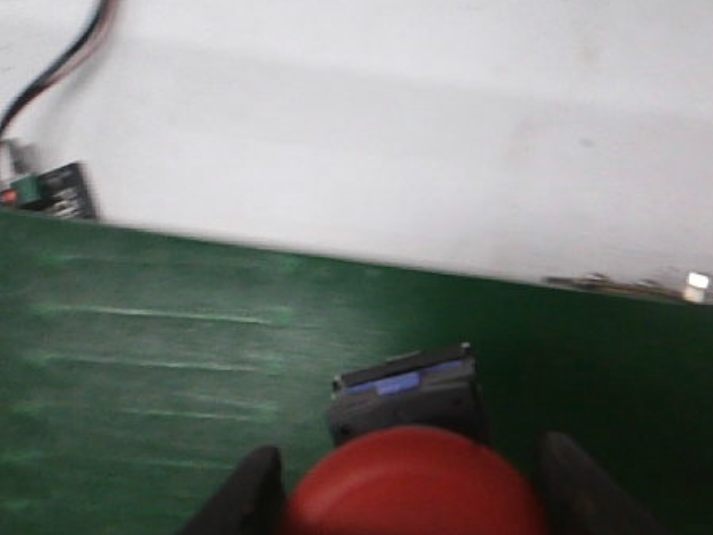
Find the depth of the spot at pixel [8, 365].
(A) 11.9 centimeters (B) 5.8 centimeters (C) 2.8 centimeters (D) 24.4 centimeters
D

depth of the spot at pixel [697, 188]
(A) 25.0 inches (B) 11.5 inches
B

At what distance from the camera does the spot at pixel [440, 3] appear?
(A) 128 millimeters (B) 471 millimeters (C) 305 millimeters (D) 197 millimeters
C

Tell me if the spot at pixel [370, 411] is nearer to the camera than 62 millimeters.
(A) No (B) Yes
A

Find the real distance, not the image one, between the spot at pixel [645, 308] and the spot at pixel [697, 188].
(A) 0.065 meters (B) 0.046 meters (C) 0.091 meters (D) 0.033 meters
C

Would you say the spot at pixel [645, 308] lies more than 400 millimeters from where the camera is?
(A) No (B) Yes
A

